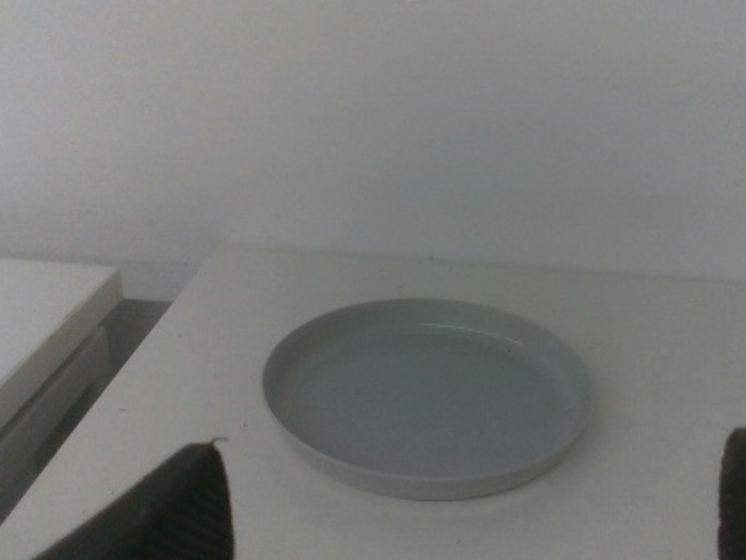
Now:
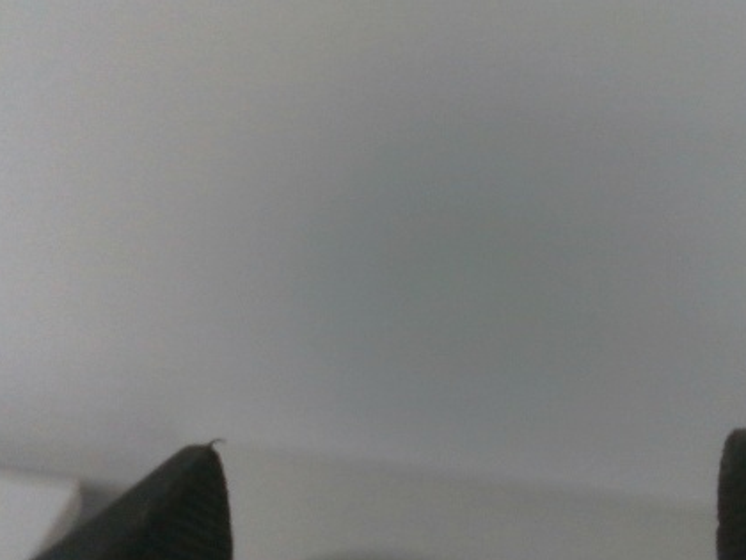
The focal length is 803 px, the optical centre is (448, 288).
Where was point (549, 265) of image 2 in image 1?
[592, 21]
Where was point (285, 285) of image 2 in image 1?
[316, 67]
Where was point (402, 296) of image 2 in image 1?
[438, 70]
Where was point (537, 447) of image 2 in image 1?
[587, 246]
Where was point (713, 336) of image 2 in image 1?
out of view
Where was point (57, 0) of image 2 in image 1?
out of view
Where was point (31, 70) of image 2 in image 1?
out of view
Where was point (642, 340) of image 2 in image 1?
[694, 106]
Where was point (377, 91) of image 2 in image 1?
out of view
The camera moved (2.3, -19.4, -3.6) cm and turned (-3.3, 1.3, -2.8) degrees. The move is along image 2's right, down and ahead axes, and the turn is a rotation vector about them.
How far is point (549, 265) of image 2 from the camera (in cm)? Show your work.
In image 1: (592, 21)
Lens distortion: small
Without the rotation = (592, 21) rotated by (3.3, -1.3, 2.8) degrees = (590, -23)
Disparity in y = -23 - 265 = -288 px
Pixels from centre = -23 - 288 = -311 px
Depth = (focal length * move down - pixels from centre * move ahead) / disparity = (803 * (-19.4) - (-311) * (-3.6)) / (-288) = (-15578.2 - 1119.6) / (-288) = -16697.8 / (-288) = 58.0 cm
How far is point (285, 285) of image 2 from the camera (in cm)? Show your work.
In image 1: (316, 67)
Lens distortion: small
Without the rotation = (316, 67) rotated by (3.3, -1.3, 2.8) degrees = (307, 9)
Disparity in y = 9 - 285 = -276 px
Pixels from centre = 9 - 288 = -279 px
Depth = (focal length * move down - pixels from centre * move ahead) / disparity = (803 * (-19.4) - (-279) * (-3.6)) / (-276) = (-15578.2 - 1004.4) / (-276) = -16582.6 / (-276) = 60.1 cm
